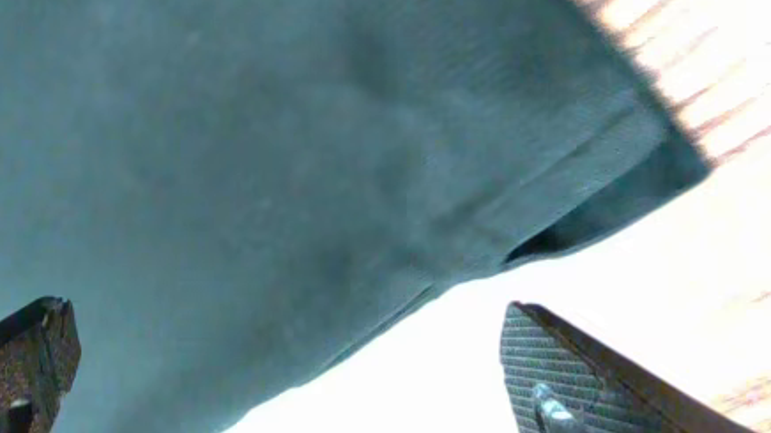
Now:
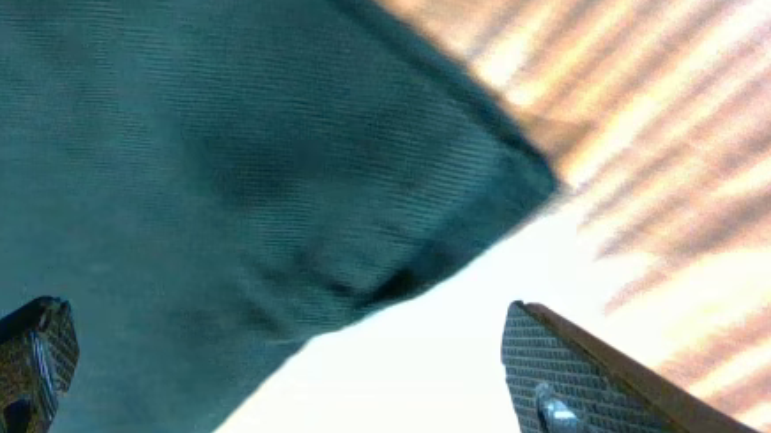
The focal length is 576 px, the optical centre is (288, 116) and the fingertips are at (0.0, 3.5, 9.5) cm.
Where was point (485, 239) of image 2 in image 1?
[627, 211]
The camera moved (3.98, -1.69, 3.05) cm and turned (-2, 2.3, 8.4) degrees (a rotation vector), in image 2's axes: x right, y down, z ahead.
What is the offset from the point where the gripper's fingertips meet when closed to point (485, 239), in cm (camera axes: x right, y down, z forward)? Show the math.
In image 1: (627, 211)
Lens distortion: small
With the camera's turn undone = (627, 211) rotated by (2, -2.3, -8.4) degrees = (604, 141)
Shift in x = 604 - 485 = 119 px
Pixels from centre = 604 - 288 = 316 px
Depth = (focal length * move right - pixels from centre * move ahead) / shift = (576 * 3.98 - 316 * 3.05) / 119 = (2292.48 - 963.8) / 119 = 1328.68 / 119 = 11.2 cm
Right of the camera = (x - centre x) * depth / focal length = (485 - 288) * 11.2 / 576 = 3.8 cm
Down from the camera = (y - centre y) * depth / focal length = (239 - 116) * 11.2 / 576 = 2.4 cm
Offset = (right, down, depth) - fingertips = (3.8, 2.4, 11.2) - (0.0, 3.5, 9.5) = (3.8, -1.1, 1.7) cm
Between the fingers? no
